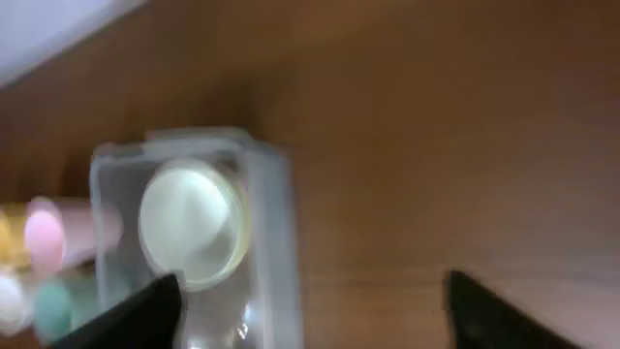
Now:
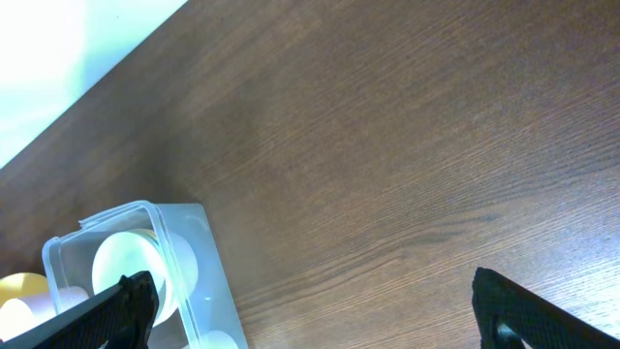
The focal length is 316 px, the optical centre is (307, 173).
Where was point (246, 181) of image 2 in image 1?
[350, 144]
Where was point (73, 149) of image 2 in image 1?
[137, 56]
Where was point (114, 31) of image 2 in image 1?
out of view
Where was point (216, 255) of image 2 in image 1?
[290, 222]
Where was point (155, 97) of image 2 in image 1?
[253, 13]
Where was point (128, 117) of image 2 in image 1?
[213, 32]
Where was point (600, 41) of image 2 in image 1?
out of view
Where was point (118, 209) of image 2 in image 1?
[200, 142]
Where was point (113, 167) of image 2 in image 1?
[183, 88]
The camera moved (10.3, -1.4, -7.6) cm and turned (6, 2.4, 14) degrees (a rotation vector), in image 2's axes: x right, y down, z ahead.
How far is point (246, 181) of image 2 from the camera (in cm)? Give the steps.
Match in image 1: (350, 144)
Lens distortion: small
With the camera's turn undone = (350, 144) rotated by (-6, -2.4, -14) degrees = (332, 169)
Disparity in x = 332 - 246 = 86 px
Pixels from centre = 332 - 307 = 25 px
Depth = (focal length * move right - pixels from centre * move ahead) / disparity = (316 * 10.3 - 25 * (-7.6)) / 86 = (3254.8 - (-190)) / 86 = 3444.8 / 86 = 40.1 cm
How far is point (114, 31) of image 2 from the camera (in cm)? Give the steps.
Match in image 1: out of view, so can't triangulate
Depth ~ 42.9 cm
